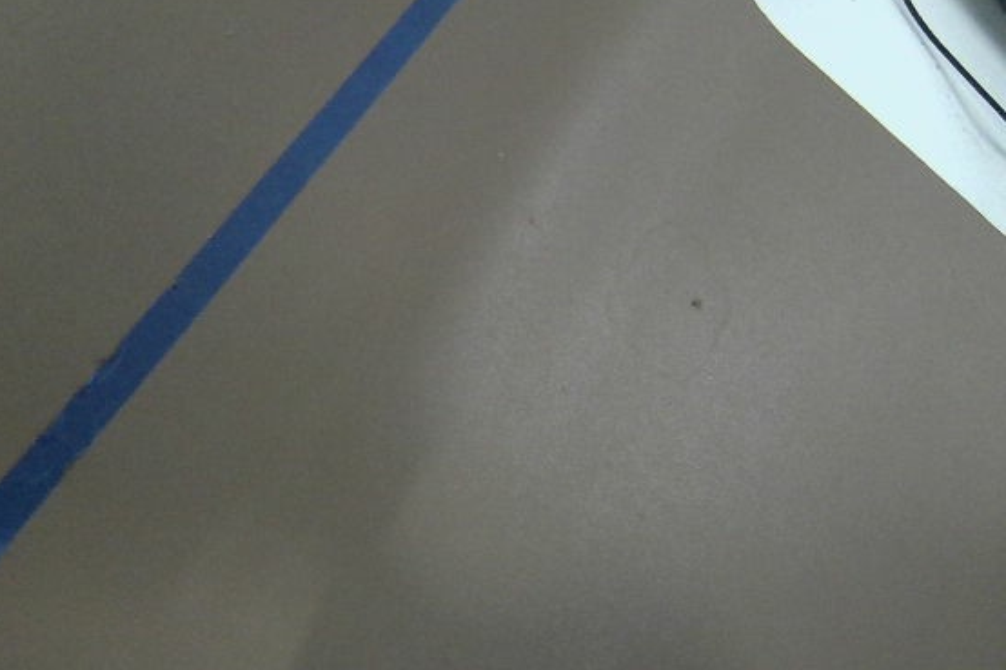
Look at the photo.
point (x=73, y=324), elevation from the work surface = 0 millimeters
